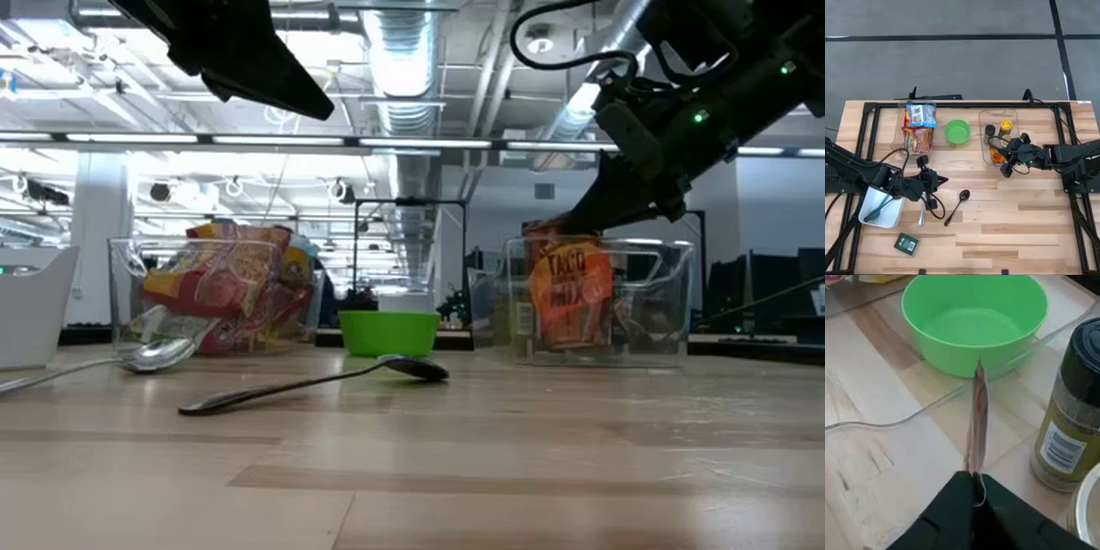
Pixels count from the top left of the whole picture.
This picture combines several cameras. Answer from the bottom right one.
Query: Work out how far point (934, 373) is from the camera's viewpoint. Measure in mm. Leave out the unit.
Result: 307
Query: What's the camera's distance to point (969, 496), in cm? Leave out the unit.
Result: 8.5
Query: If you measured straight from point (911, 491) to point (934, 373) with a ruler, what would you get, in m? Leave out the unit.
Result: 0.110
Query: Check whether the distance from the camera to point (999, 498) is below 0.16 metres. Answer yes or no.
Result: Yes.
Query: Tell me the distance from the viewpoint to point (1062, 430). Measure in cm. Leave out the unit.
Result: 19.8
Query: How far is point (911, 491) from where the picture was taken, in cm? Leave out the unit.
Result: 23.8
